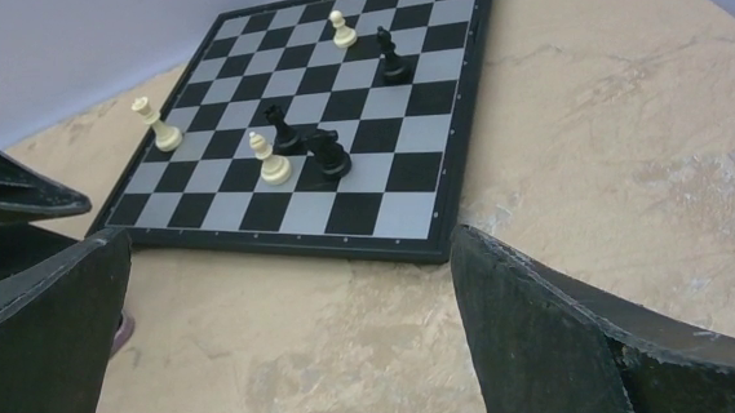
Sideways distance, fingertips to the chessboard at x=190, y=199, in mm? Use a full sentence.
In the left-right direction, the chessboard at x=190, y=199 is displaced from the claw by 80 millimeters left.

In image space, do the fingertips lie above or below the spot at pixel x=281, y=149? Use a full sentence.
In the photo, the fingertips are below the spot at pixel x=281, y=149.

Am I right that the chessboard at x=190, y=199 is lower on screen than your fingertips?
No.

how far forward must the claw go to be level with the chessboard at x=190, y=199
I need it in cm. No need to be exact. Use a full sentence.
The approach-axis offset between the TCP and the chessboard at x=190, y=199 is 22 centimeters.

